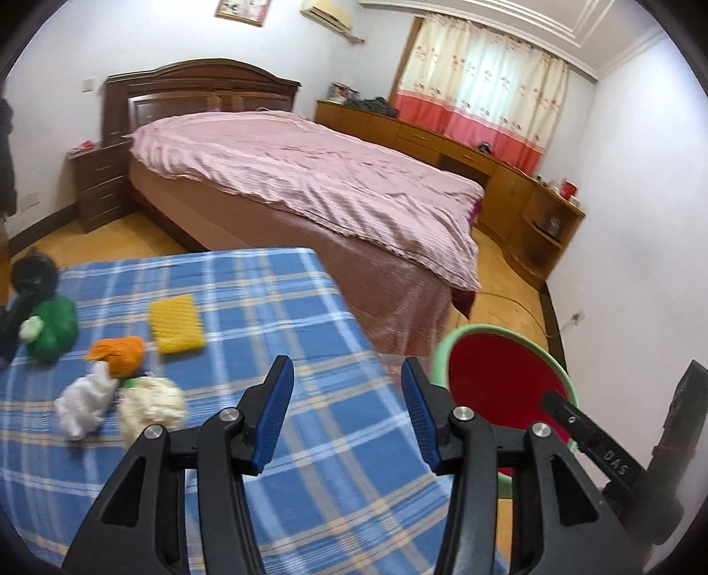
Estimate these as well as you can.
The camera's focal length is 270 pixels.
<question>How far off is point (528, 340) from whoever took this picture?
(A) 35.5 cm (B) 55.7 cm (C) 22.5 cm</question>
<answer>(A)</answer>
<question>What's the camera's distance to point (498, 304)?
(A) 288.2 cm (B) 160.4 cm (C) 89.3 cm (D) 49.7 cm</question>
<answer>(B)</answer>
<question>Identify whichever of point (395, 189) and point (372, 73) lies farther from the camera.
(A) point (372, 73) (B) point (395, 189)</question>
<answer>(A)</answer>
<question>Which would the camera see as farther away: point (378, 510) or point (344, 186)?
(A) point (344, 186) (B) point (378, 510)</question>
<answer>(A)</answer>
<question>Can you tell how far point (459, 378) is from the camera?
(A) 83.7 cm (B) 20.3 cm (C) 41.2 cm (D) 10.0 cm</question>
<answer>(C)</answer>
